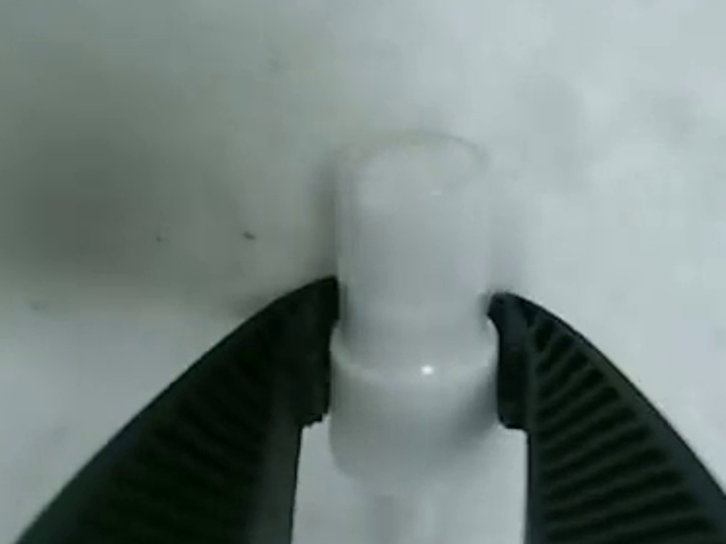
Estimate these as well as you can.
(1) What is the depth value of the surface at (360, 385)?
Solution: It's about 11.3 centimeters away.
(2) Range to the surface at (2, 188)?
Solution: About 11.8 centimeters from the camera.
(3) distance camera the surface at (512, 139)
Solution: 10.6 centimeters from the camera.
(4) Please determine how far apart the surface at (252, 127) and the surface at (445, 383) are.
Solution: I'd say 4.0 centimeters.
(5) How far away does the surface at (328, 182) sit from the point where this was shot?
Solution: The depth is 11.2 centimeters.
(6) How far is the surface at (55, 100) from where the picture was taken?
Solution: Maybe 11.1 centimeters.
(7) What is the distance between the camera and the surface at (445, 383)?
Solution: 11.1 centimeters, roughly.
